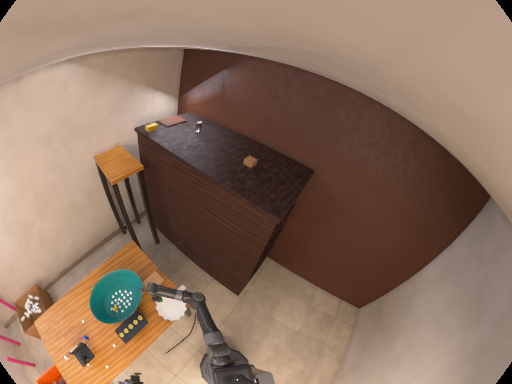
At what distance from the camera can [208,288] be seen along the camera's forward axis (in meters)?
2.146

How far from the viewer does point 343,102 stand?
127.3cm

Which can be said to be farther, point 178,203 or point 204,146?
point 178,203

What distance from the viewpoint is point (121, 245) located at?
7.161 feet

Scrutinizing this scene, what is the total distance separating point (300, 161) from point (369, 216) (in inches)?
35.21

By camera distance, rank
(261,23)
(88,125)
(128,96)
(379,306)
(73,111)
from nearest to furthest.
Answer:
1. (261,23)
2. (73,111)
3. (88,125)
4. (128,96)
5. (379,306)

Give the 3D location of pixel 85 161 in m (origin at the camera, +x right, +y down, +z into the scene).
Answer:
(-1.890, -0.338, 1.415)

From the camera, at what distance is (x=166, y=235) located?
2479 mm

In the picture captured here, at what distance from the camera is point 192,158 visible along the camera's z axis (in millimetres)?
1386

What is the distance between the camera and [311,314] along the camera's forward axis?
212.3cm

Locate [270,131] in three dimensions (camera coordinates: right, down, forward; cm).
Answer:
(14.3, -59.7, 175.9)

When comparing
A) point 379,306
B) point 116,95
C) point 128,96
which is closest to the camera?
point 116,95

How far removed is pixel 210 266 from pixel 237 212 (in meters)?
1.180

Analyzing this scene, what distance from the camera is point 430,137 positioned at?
3.183 feet

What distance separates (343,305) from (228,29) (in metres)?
3.216

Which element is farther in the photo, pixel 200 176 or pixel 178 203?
pixel 178 203

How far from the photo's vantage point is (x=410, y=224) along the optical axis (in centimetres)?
136.2

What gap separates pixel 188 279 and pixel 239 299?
72.4 cm

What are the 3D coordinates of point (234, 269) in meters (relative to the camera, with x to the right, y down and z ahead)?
(-0.223, 0.804, 1.799)

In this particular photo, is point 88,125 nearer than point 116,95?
Yes

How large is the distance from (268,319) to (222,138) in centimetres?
223.6

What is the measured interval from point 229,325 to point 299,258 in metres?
1.290

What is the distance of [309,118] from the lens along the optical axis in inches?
58.91
